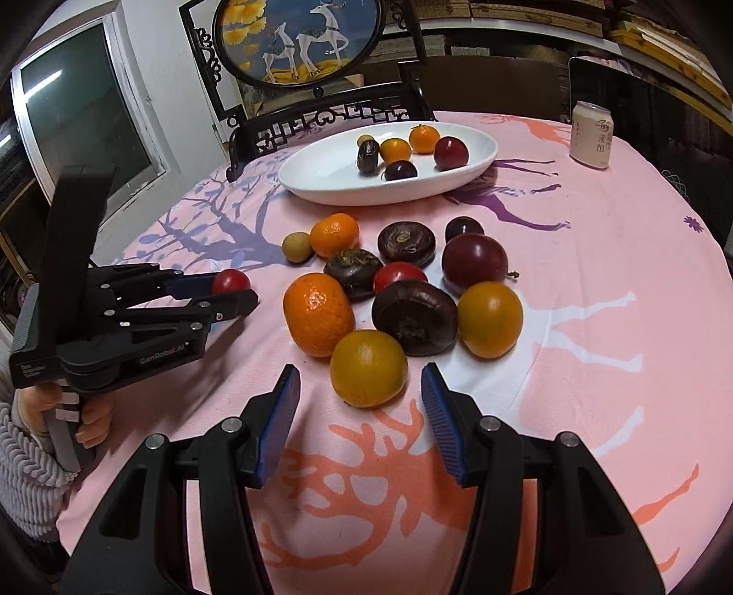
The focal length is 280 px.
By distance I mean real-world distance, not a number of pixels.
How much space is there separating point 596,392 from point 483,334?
7.6 centimetres

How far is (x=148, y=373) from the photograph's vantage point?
0.340 ft

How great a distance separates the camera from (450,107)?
91.1 centimetres

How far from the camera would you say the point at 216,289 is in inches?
7.45

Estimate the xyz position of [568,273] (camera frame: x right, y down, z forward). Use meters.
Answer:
(0.144, -0.018, 0.158)

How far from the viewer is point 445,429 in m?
0.08

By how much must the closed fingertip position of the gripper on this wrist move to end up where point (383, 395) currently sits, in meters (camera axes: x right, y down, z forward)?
(0.008, 0.005, -0.012)

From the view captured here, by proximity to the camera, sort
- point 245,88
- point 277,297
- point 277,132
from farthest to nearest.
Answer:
point 245,88, point 277,132, point 277,297

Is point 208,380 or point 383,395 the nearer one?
point 383,395

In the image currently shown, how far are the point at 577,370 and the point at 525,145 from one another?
361 mm

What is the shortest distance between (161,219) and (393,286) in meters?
0.49

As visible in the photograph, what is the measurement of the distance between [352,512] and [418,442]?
0.147 feet

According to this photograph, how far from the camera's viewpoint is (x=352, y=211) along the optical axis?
26.2cm

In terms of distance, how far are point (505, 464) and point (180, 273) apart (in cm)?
22.5

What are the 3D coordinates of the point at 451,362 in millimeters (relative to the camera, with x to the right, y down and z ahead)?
(47, 33, 140)

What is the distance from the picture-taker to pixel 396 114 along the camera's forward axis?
44.3cm

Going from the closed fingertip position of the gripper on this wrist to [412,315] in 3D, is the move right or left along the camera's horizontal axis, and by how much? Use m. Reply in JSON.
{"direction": "right", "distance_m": 0.022}

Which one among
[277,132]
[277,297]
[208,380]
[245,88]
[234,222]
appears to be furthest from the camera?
[245,88]

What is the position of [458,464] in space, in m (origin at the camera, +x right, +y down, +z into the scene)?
(0.027, 0.047, 0.066)

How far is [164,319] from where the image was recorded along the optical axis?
12.5cm

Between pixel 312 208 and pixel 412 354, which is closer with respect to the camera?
pixel 412 354

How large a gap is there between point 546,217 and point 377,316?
18.4cm

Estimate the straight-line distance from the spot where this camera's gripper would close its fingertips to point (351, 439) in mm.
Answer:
32

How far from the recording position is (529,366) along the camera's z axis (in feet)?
0.41

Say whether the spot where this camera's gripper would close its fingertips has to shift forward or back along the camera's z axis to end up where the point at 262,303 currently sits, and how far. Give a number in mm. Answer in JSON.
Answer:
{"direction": "forward", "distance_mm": 73}

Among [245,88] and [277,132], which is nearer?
[277,132]

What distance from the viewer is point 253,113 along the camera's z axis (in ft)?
4.11
